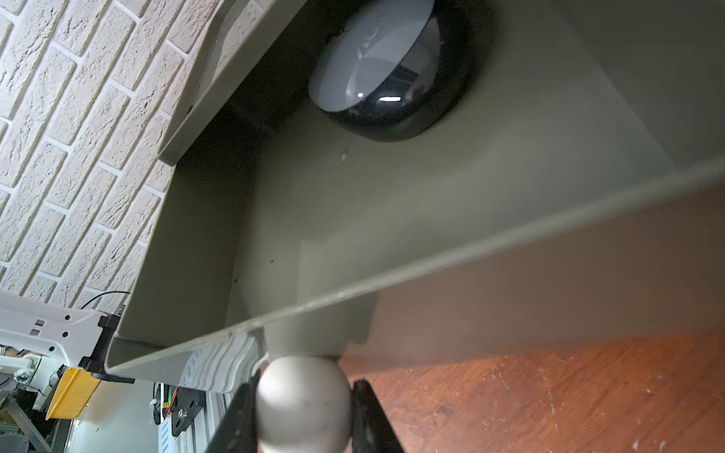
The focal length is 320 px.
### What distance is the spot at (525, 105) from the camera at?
4.2 in

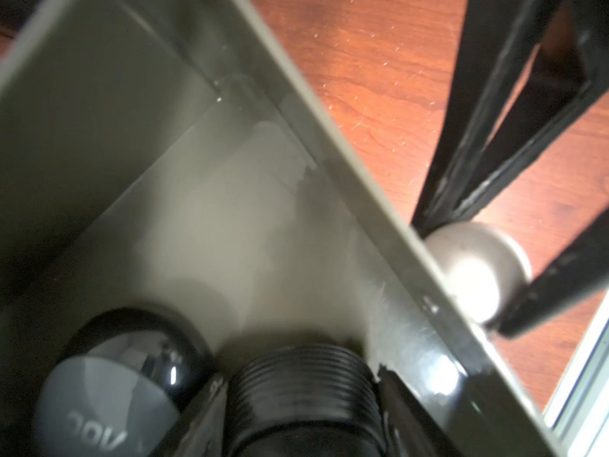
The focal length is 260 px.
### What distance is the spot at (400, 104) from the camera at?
8.8 in

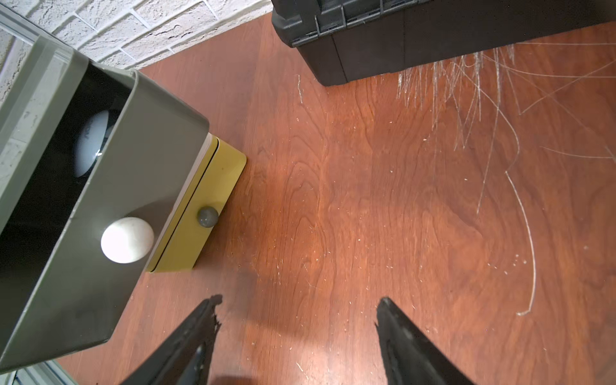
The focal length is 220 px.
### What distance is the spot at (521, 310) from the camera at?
6.8 in

